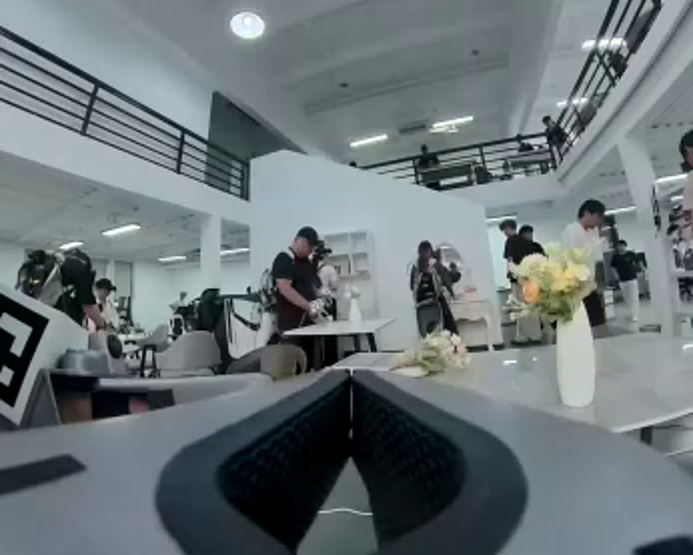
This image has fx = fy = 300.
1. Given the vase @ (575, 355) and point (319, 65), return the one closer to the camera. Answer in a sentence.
From the camera's viewpoint, the closer of the vase @ (575, 355) and point (319, 65) is the vase @ (575, 355).
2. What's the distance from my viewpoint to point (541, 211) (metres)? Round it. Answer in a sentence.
Point (541, 211) sits 4.7 metres from the camera.
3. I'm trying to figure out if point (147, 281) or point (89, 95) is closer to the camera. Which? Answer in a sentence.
Of point (147, 281) and point (89, 95), the shallower in depth is point (89, 95).
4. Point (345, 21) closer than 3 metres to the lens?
no
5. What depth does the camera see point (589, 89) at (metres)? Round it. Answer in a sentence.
The distance between the lens and point (589, 89) is 3.1 metres.
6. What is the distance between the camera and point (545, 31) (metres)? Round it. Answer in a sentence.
In this image, the depth of point (545, 31) is roughly 3.3 metres.
